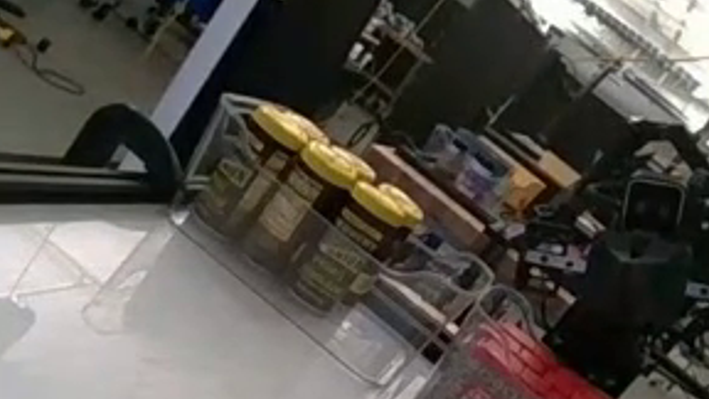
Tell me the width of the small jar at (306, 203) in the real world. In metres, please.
About 0.049m.

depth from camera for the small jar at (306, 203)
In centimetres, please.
About 64.1cm.

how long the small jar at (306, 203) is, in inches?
About 4.6in.

